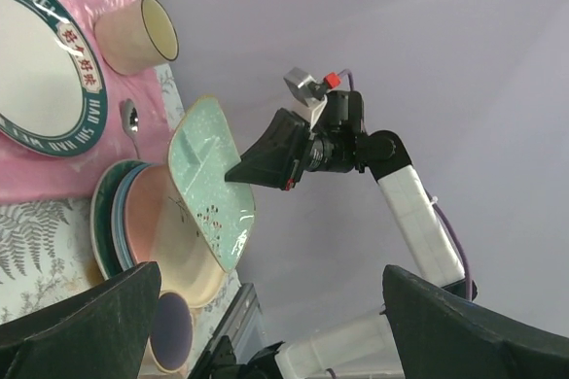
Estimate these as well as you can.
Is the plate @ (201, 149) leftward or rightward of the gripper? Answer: Left.
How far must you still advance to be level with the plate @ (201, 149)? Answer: 0.287 metres.
